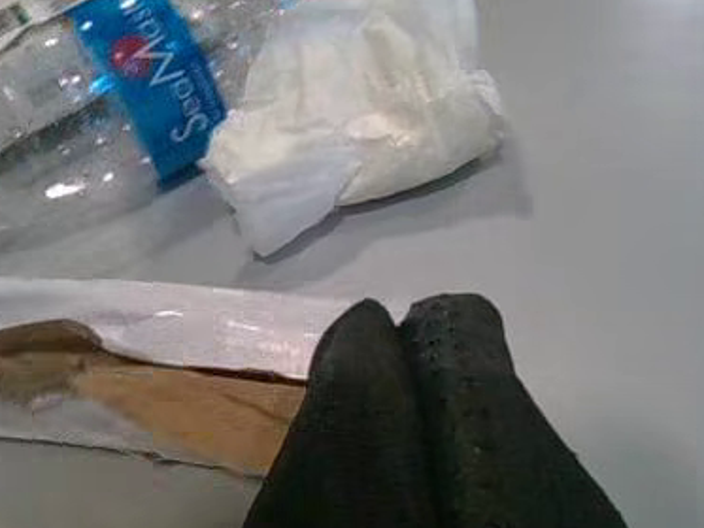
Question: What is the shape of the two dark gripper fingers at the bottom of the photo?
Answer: The fingers are elongated and taper towards rounded tips.

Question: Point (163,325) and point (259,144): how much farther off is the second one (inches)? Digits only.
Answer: 1.1

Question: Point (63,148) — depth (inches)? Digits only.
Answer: 7.8

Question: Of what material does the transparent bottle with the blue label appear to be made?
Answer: The bottle appears to be made of clear plastic.

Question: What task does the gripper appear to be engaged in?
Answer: Picking up or sorting waste items

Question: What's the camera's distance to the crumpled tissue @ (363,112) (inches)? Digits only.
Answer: 6.4

